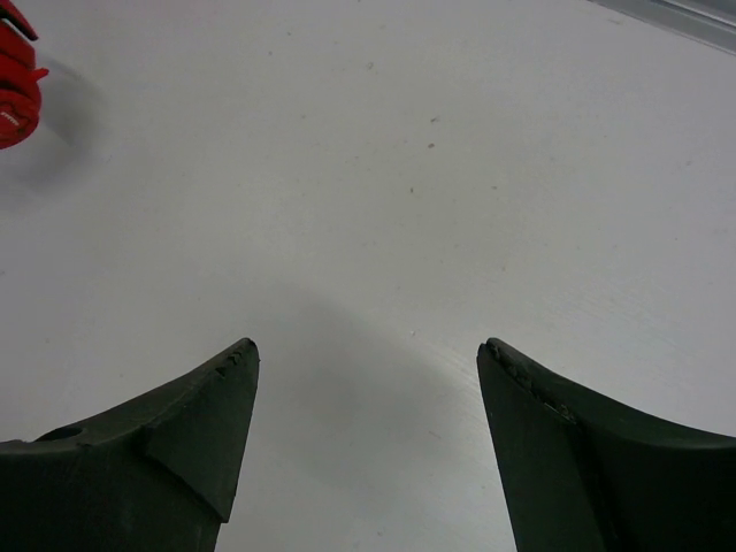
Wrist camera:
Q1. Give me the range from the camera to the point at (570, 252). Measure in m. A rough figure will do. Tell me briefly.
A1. Looks like 0.38 m.

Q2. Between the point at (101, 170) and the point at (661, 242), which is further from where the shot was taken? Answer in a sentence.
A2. The point at (101, 170) is further away.

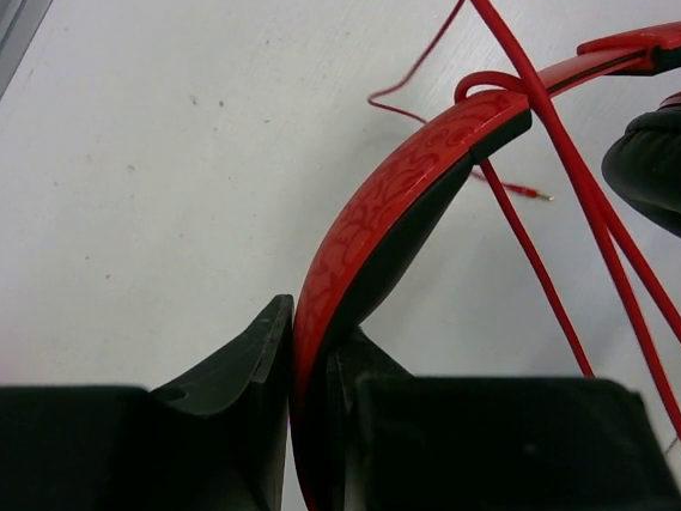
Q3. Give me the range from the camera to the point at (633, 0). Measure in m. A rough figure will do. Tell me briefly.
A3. Looks like 0.39 m.

